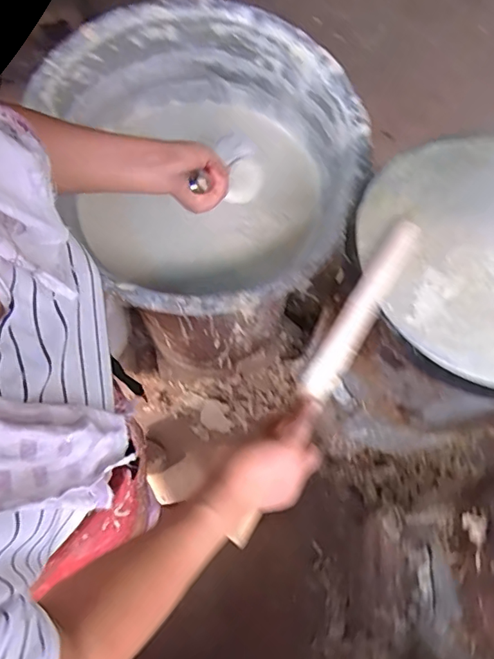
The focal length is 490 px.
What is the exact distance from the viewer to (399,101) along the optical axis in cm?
189.4

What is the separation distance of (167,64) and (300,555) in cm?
116.9

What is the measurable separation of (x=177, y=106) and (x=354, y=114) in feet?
1.176

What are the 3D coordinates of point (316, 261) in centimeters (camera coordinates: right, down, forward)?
(10.4, -10.2, 73.6)

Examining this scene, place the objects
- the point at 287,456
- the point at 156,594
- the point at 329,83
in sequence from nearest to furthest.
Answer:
the point at 156,594 < the point at 287,456 < the point at 329,83

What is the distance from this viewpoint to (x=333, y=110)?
0.851 meters

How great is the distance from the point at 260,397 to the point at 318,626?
57.8cm

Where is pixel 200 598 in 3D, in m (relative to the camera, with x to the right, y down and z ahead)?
(-0.126, 0.727, 1.303)

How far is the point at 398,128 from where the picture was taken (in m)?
1.887

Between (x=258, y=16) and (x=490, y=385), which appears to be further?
(x=258, y=16)

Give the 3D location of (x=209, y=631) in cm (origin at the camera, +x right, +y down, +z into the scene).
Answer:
(-9.8, 78.7, 125.4)

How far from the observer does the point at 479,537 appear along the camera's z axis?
630mm

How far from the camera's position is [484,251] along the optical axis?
2.009ft

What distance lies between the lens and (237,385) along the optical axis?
4.512ft

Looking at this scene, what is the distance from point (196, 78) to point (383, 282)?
0.622 metres

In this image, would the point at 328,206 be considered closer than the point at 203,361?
Yes

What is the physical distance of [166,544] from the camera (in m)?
0.396

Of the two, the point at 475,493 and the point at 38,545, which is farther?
the point at 475,493

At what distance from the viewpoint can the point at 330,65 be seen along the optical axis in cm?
82.9

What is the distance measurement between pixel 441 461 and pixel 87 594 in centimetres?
116.8

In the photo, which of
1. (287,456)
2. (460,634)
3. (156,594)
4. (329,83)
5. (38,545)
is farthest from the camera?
(329,83)

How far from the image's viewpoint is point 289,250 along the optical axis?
873 mm

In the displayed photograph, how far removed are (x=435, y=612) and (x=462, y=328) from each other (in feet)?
1.508
